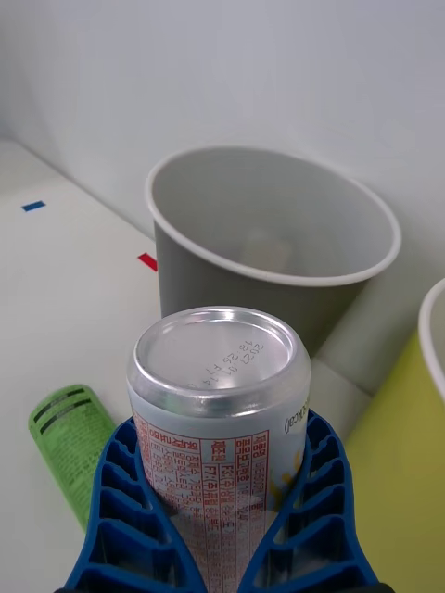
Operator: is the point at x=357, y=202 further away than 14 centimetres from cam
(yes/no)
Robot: yes
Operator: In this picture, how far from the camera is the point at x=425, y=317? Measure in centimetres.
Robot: 21.0 centimetres
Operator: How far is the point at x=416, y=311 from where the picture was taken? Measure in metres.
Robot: 0.355 metres
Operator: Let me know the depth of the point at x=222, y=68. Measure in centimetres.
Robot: 37.5 centimetres
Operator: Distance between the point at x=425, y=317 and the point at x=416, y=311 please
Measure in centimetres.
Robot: 16.3 centimetres
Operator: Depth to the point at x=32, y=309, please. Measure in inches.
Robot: 17.8 inches
